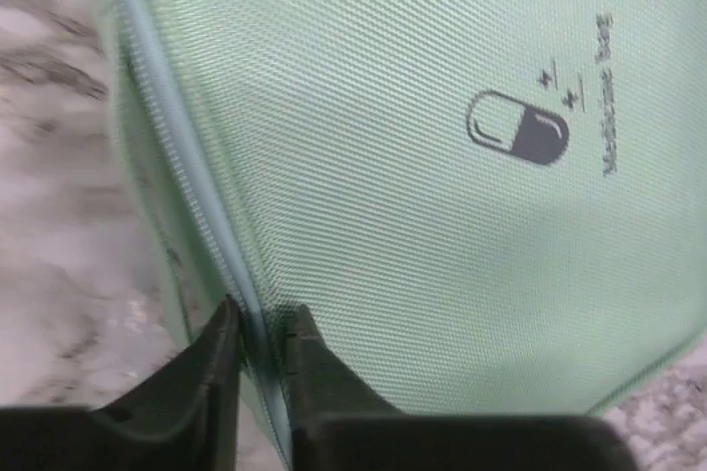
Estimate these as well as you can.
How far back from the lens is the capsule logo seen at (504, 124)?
14.8 centimetres
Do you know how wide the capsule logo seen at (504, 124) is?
1.5 centimetres
